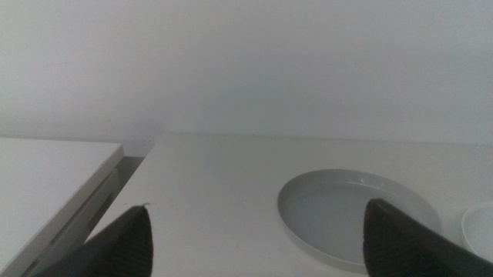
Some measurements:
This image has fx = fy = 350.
Work out how far left or right the grey bowl at pixel (354, 215) is from the claw. Reply in plain English.
Answer:
13.3 cm to the right, roughly.
Along the gripper's pointing direction, how far is the fingertip plane from the grey bowl at pixel (354, 215)? Reply in plain English.
Answer:
27.6 cm forward.
